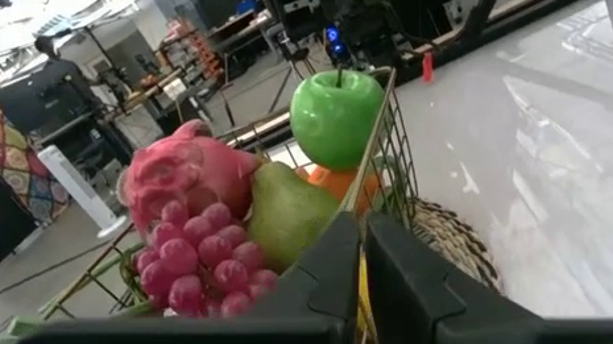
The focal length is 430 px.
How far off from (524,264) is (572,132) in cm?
12.8

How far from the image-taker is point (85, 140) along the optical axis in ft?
12.027

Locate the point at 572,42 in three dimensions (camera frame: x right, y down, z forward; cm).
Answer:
(26.7, -13.0, 41.0)

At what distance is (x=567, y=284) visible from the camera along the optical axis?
0.229 m

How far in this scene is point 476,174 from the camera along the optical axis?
1.111ft

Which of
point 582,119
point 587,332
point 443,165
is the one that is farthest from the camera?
point 443,165

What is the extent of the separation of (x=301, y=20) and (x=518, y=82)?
27.1 centimetres

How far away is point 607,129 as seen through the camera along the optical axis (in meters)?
0.297

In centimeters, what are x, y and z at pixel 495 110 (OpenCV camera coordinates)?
(17.8, -5.9, 39.4)

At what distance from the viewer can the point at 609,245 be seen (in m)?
0.231

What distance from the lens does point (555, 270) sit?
0.782ft

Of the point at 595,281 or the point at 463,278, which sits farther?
the point at 595,281

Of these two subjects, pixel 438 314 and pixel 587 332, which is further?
pixel 438 314

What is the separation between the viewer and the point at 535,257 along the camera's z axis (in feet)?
0.826

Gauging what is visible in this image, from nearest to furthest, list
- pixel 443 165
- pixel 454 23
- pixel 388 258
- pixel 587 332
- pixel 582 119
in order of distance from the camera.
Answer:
pixel 587 332 → pixel 388 258 → pixel 582 119 → pixel 443 165 → pixel 454 23

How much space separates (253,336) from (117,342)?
11 mm

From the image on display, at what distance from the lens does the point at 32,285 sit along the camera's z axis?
3.292 m

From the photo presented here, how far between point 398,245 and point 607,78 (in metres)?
0.357

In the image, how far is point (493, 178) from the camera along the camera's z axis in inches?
12.75

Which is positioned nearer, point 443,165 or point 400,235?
point 400,235

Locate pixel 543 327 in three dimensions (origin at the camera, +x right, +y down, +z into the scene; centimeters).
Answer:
(2.0, 1.3, 3.5)

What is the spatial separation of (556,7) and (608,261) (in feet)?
1.283

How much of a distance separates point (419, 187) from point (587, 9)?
295mm
